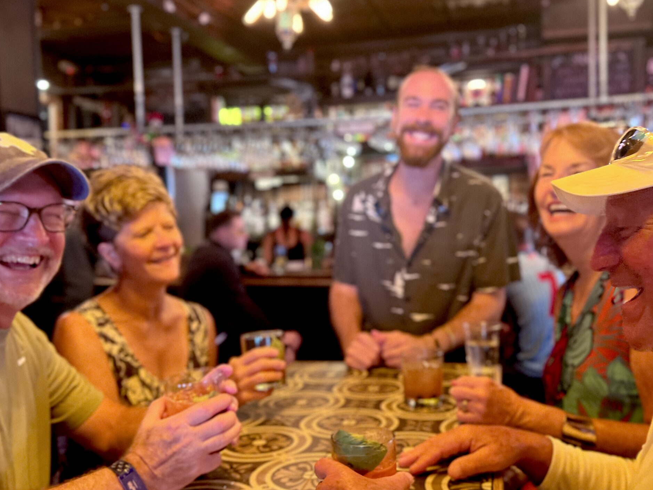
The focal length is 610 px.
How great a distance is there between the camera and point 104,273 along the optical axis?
194 inches

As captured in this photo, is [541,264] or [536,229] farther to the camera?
[541,264]

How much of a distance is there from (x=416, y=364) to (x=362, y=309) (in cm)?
105

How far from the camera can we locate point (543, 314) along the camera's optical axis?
326 centimetres

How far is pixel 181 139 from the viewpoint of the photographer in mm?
5330

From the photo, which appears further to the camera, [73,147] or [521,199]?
[521,199]

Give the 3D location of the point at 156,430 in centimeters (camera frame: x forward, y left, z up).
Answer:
(124, 35, -38)

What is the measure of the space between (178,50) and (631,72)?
4.60 meters

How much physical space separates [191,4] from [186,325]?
15.0 ft

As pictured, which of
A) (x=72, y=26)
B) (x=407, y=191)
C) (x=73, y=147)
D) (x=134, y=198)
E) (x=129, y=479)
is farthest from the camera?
(x=72, y=26)

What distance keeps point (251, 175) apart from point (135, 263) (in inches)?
289

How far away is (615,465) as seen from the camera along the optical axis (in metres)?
1.33

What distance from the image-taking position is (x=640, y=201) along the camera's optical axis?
0.97 m

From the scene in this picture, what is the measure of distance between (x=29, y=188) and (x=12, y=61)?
9.67 ft

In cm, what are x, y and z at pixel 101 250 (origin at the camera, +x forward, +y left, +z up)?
(208, 77, -2)

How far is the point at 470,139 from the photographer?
4.84 meters

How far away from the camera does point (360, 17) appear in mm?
6535

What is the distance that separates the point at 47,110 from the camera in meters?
7.61

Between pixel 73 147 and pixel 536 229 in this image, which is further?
pixel 73 147

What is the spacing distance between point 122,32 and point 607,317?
21.6 ft

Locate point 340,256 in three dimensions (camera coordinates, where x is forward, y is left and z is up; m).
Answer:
(2.91, -0.07, -0.06)

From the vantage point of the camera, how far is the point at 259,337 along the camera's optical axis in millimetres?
1928

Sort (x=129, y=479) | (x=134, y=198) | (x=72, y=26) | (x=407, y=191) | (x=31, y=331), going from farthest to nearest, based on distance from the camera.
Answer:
(x=72, y=26), (x=407, y=191), (x=134, y=198), (x=31, y=331), (x=129, y=479)
